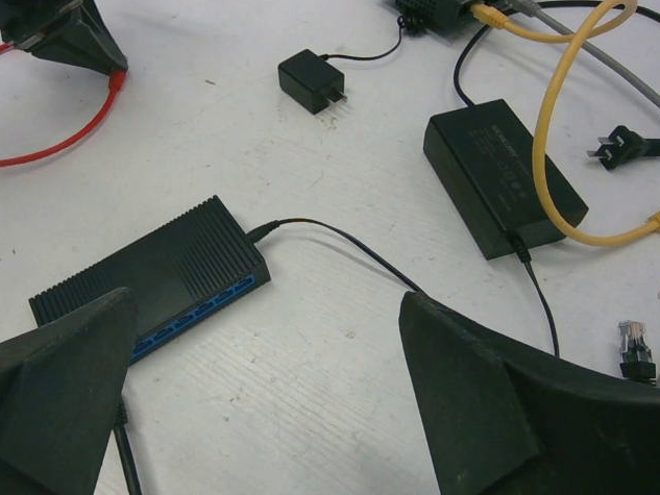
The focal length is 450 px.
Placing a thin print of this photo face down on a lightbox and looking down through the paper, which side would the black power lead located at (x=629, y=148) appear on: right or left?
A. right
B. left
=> B.
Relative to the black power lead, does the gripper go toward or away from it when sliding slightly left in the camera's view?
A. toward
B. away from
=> B.
